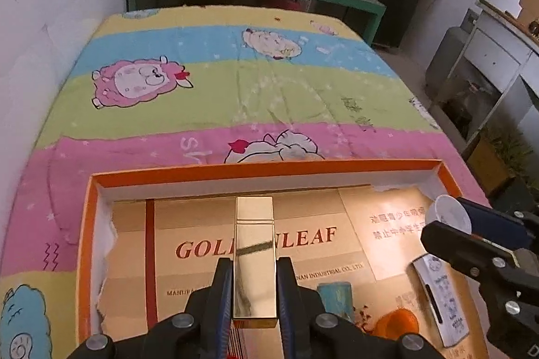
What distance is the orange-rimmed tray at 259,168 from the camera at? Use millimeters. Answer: About 195 mm.
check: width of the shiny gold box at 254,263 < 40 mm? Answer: yes
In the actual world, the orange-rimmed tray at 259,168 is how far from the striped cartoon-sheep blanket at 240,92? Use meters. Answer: It's about 0.137 m.
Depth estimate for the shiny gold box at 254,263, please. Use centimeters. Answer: Maybe 11.8 cm.
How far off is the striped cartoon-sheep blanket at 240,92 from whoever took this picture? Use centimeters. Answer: Approximately 29.4 cm.
